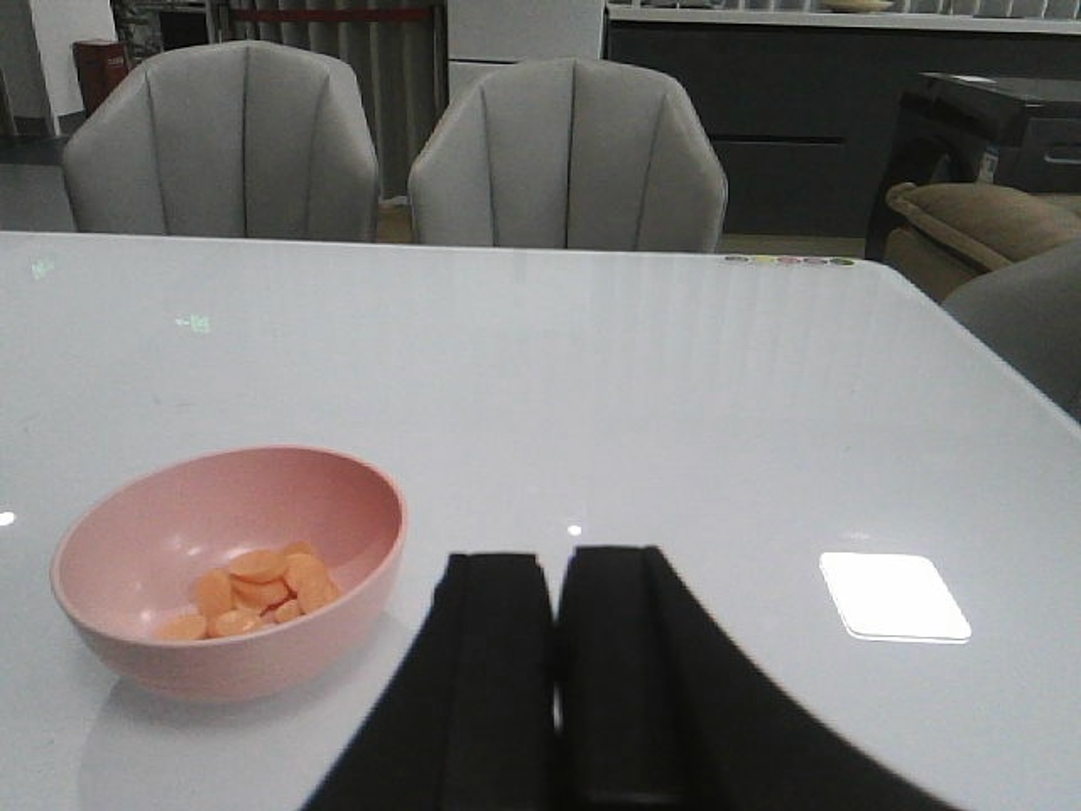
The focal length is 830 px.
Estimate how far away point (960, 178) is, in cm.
176.1
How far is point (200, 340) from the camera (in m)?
0.659
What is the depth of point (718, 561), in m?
0.422
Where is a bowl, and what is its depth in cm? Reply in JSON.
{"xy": [129, 561], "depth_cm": 34.6}
